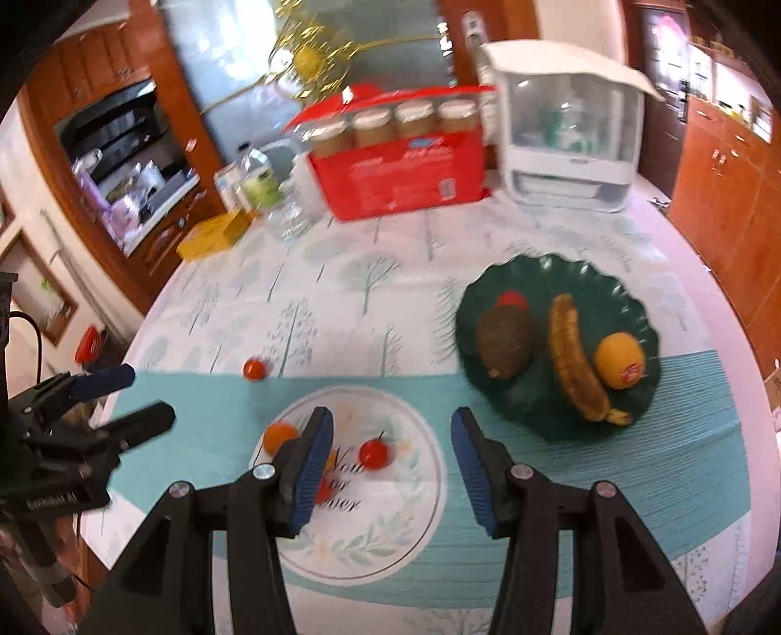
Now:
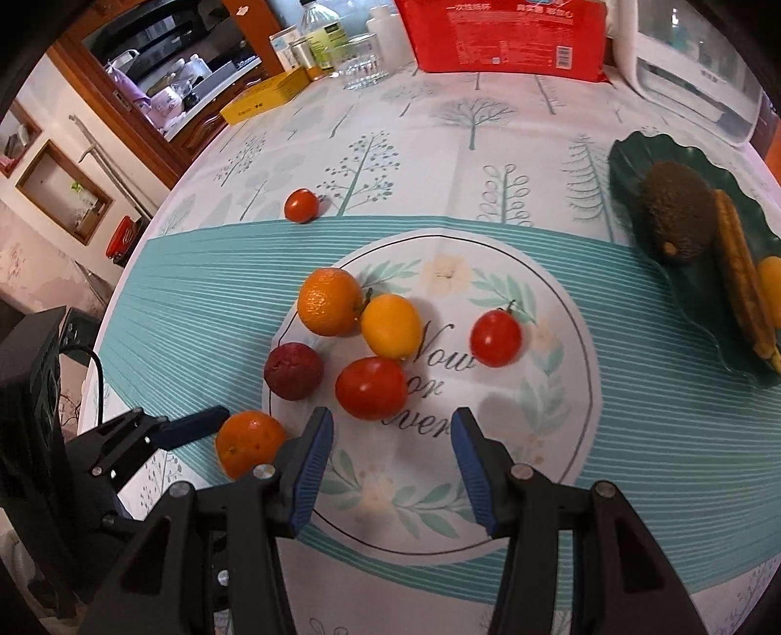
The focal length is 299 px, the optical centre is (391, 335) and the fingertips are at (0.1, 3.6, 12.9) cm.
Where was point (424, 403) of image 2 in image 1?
[341, 493]
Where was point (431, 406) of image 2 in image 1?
[345, 494]
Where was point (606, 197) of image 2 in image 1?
[458, 337]
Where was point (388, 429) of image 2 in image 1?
[323, 510]
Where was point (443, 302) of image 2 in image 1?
[346, 434]
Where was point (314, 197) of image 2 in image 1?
[262, 362]
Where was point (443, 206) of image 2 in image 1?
[344, 367]
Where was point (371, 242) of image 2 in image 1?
[301, 397]
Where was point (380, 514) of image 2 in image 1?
[326, 557]
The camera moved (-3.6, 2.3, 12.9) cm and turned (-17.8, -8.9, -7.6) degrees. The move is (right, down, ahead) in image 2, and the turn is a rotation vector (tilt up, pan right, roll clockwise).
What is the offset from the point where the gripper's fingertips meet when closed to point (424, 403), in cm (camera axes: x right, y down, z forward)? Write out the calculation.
Same point in image 1: (341, 493)
Lens distortion: too large to triangulate
Estimated depth ≈ 15.6 cm
Right of the camera = (x − centre x) × depth ÷ focal length = (424 − 391) × 15.6 ÷ 299 = 1.7 cm
Down from the camera = (y − centre y) × depth ÷ focal length = (403 − 335) × 15.6 ÷ 299 = 3.5 cm
From the fingertips = (right, down, depth) − fingertips = (1.7, 3.5, 15.6) − (0.1, 3.6, 12.9) = (1.6, -0.1, 2.7) cm
Would the fingertips close on that exact spot? no
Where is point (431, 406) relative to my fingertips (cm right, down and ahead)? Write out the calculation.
Same point in image 1: (345, 494)
Lens distortion: too large to triangulate
Estimated depth ≈ 15.4 cm
Right of the camera = (x − centre x) × depth ÷ focal length = (431 − 391) × 15.4 ÷ 299 = 2.1 cm
Down from the camera = (y − centre y) × depth ÷ focal length = (406 − 335) × 15.4 ÷ 299 = 3.7 cm
From the fingertips = (right, down, depth) − fingertips = (2.1, 3.7, 15.4) − (0.1, 3.6, 12.9) = (2.0, 0.1, 2.5) cm
Would the fingertips close on that exact spot? no
